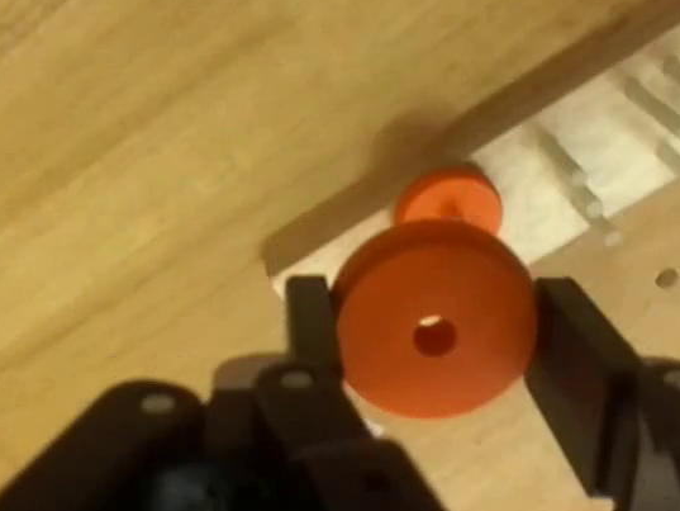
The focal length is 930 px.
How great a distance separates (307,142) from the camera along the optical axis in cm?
32.0

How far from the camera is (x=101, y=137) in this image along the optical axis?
304 millimetres

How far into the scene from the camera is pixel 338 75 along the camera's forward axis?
0.310 m

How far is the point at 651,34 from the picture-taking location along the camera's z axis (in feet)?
1.036

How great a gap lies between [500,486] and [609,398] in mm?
301

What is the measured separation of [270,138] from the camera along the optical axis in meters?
0.316

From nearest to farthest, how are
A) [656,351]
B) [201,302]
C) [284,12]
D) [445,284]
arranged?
[445,284] → [284,12] → [201,302] → [656,351]

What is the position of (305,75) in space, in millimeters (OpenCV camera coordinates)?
(-12, -60, 307)

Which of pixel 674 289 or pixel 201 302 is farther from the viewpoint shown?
pixel 674 289

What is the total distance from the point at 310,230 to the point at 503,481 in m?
0.162

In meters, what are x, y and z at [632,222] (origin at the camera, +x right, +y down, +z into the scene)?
(0.110, -0.013, 0.362)

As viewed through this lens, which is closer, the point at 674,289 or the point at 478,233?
the point at 478,233

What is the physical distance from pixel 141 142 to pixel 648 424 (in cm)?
22.3

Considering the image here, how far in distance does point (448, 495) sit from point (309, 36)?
8.74 inches

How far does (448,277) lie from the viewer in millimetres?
159

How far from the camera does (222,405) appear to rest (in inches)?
5.02

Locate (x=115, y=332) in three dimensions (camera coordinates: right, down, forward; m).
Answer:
(-0.084, 0.029, 0.343)

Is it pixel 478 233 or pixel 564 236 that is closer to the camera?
pixel 478 233

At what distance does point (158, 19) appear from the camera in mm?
288

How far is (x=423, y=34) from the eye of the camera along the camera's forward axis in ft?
1.011

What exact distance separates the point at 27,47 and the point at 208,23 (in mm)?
58

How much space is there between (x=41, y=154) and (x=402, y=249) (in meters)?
0.185

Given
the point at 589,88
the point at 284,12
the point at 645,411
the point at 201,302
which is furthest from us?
the point at 201,302
